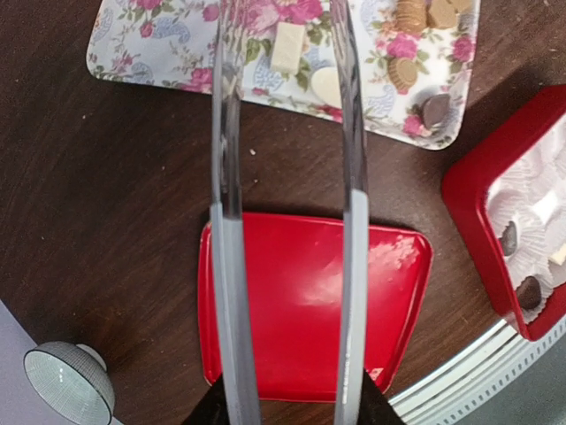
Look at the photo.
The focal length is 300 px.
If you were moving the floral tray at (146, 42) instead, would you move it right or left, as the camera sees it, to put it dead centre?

Right.

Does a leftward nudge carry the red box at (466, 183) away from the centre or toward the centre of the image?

Toward the centre.

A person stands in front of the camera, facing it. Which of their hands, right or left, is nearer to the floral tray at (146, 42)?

Right.

